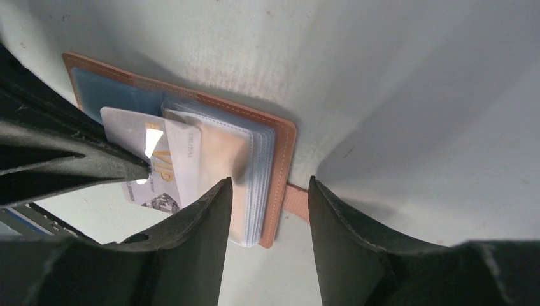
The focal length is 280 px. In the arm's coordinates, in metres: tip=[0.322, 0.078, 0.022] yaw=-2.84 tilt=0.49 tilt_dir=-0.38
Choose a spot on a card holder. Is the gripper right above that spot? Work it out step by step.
Card holder: at (76, 62)
Spot straight below the gripper: (276, 172)
Error right in the picture ≈ -0.139 m
Error up in the picture ≈ 0.048 m
Picture right, in the arm's axes = (cos(yaw), sin(yaw)) = (cos(-2.84), sin(-2.84)) = (-0.955, -0.297)
Picture up, in the arm's axes = (-sin(yaw), cos(yaw)) = (0.297, -0.955)
Move = error right × picture right + error up × picture up = -0.139 × (-0.955, -0.297) + 0.048 × (0.297, -0.955) = (0.147, -0.005) m
Goal = tip + move = (0.322, 0.078) + (0.147, -0.005) = (0.469, 0.073) m
Distance to move = √(0.147² + (-0.005)²) = 0.147 m
Lined up (within 0.02 m)? 0.147 ≥ 0.02, so no
